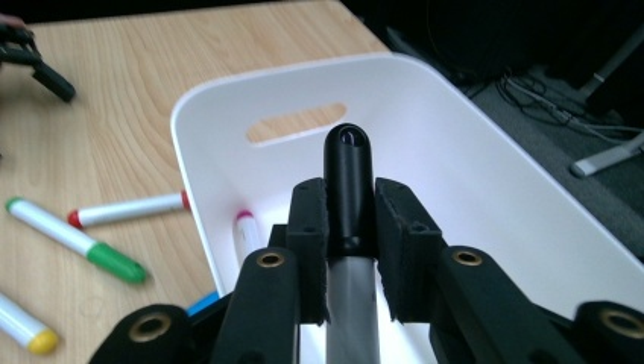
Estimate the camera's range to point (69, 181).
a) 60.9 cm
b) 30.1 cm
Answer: b
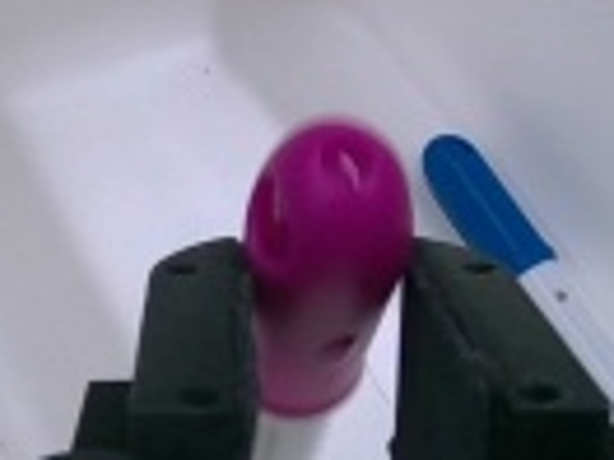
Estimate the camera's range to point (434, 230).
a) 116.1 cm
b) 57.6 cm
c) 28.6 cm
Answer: c
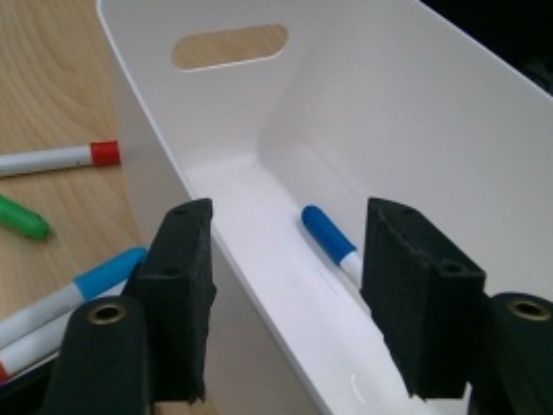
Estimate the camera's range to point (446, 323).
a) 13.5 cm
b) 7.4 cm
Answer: b
